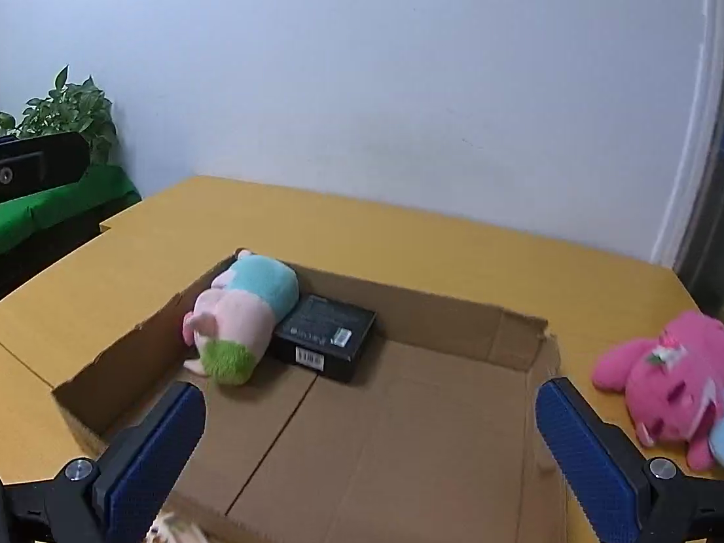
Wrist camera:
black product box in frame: yes
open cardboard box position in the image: (408,432)
